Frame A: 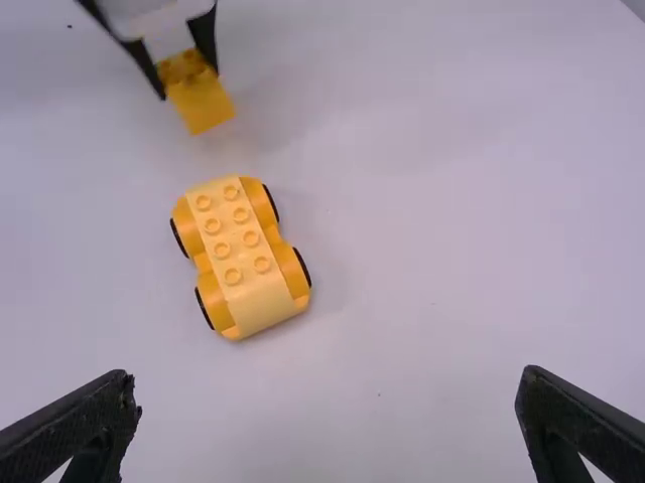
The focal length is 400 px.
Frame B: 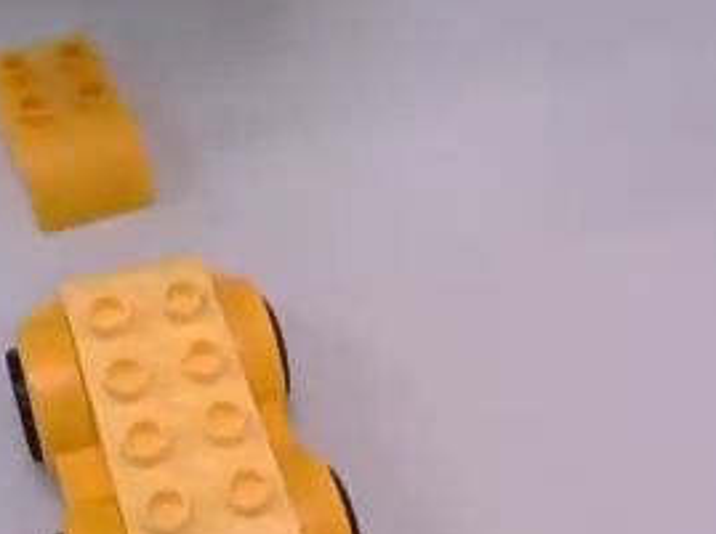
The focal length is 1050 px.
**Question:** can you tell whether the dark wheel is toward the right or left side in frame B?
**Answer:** left

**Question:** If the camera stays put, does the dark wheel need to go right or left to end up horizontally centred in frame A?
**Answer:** right

